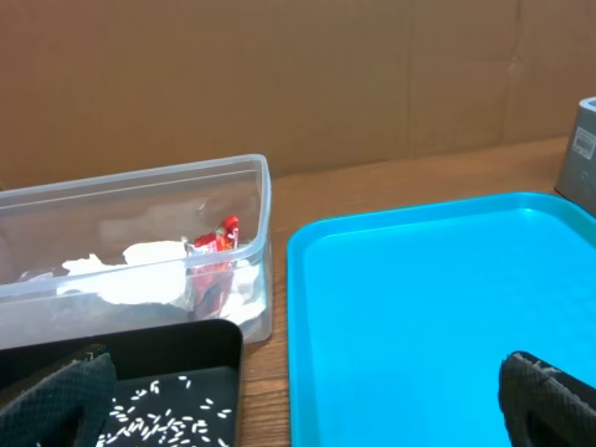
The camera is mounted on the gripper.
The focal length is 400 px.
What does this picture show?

A robot gripper's view of a brown wooden surface with a clear bin, a black tray and a blue tray on it, in front of a tan backdrop.

For this image, determine the depth of the spot at pixel (x=383, y=212). In inches, please.

17.5

depth from camera for the spot at pixel (x=333, y=297)
In inches, please.

14.2

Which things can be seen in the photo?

A clear plastic bin with white and red items in it, a black tray holding small white pieces, an empty blue tray, part of a grey object and two dark gripper fingers.

Work out how far the tub @ (x=97, y=224) is from the camera's viewpoint. In inches, please.

17.6

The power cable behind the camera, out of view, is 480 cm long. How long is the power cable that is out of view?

480 cm

